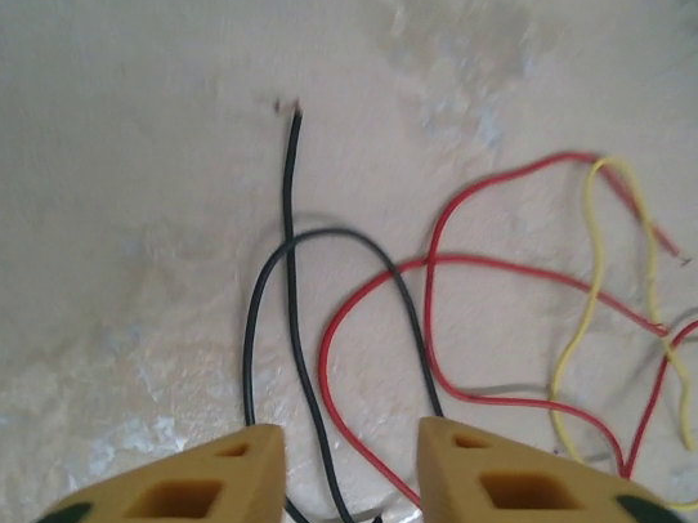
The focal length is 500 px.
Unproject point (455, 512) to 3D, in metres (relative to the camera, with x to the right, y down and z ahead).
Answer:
(0.013, 0.031, 0.063)

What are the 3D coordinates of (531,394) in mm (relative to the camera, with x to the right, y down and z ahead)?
(83, 60, 228)

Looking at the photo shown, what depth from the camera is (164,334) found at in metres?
0.168

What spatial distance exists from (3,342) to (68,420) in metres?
0.031

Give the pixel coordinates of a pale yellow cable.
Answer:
[600,262]

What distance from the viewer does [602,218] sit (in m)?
0.253

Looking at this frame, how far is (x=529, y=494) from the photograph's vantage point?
0.072 metres

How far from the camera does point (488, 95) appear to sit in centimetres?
23.0

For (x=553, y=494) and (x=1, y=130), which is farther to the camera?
(x=1, y=130)

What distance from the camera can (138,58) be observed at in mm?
171

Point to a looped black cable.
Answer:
[292, 275]

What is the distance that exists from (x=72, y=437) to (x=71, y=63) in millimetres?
121

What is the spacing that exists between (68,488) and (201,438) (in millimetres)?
42

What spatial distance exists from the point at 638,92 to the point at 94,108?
26.6cm

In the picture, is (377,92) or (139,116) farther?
(377,92)

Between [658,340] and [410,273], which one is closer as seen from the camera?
[410,273]

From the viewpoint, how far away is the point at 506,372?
22.3 centimetres

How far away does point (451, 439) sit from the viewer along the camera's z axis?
0.081 metres

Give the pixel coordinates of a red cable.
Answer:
(504, 268)

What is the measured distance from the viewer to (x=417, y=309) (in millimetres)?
208
